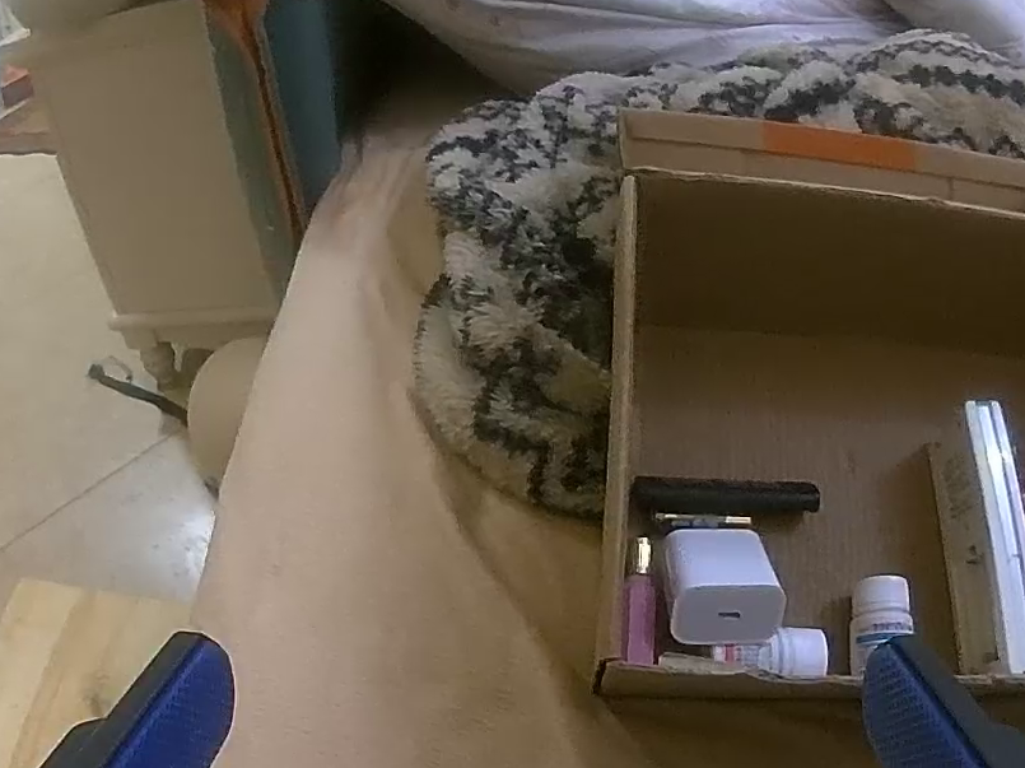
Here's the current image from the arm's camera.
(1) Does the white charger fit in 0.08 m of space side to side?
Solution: Yes.
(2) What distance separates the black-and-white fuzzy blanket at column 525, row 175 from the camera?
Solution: Around 0.429 m.
